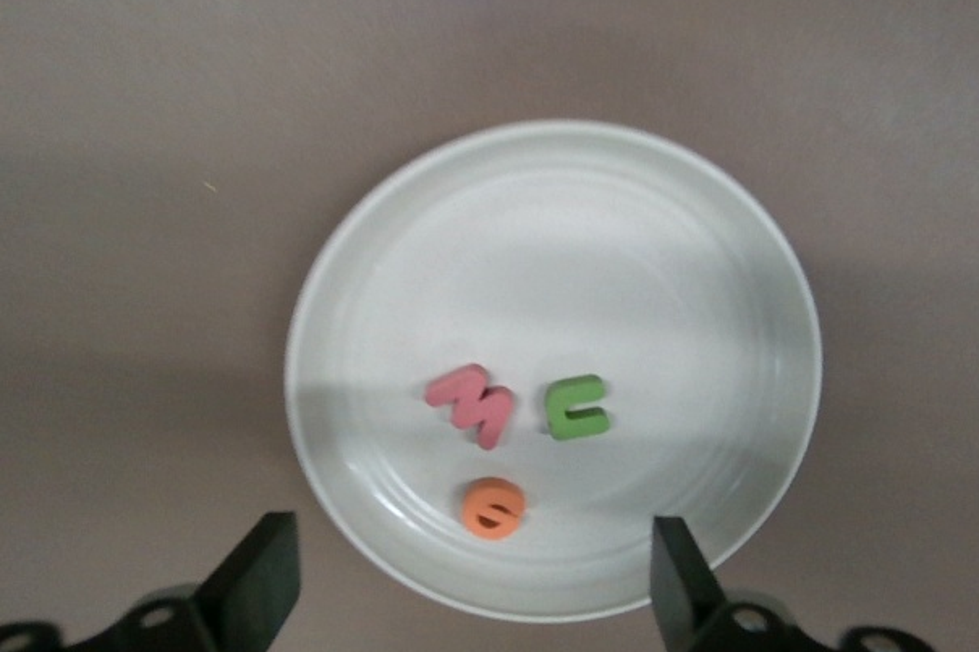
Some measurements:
Prompt: Does aligning the hand with the beige plate located at (550, 206) involve moving right? Answer in JSON.
Response: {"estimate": true}

Prompt: Tell me the up/down offset of the beige plate located at (550, 206) relative to the end effector's line of sight in the wrist image. (in centimeters) Answer in JSON. Positive means down.
Response: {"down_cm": -8.8}

Prompt: Moving forward 14 centimetres along where it's aimed, does the hand stay short of the beige plate located at (550, 206)? Answer in JSON.
Response: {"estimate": false}

